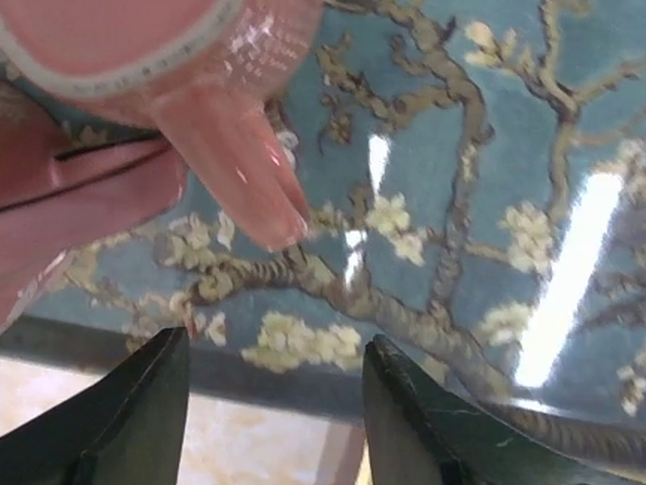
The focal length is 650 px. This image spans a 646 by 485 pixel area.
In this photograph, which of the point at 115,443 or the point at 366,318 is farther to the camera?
the point at 366,318

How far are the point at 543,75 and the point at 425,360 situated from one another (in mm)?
108

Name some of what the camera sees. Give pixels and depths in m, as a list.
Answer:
- blue floral mat (640, 163): 0.228 m

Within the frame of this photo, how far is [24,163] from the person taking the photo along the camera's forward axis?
6.90 inches

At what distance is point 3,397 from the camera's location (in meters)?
0.249

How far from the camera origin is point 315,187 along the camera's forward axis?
22.4 centimetres

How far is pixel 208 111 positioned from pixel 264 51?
0.059ft

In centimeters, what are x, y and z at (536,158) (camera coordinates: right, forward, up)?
(7.1, 22.5, 2.8)

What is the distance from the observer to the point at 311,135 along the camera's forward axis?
0.721 feet

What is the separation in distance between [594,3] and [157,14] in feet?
0.512

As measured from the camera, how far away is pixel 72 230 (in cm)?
15.1

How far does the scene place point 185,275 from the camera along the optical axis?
0.233 meters

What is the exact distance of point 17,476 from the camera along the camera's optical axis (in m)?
0.066

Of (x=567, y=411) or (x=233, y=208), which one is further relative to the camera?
(x=567, y=411)

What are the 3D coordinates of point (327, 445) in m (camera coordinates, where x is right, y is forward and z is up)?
(0.001, 0.261, -0.083)

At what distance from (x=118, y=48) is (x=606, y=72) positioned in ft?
0.548

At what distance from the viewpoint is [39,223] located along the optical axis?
0.476 feet

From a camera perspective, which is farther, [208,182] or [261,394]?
[261,394]
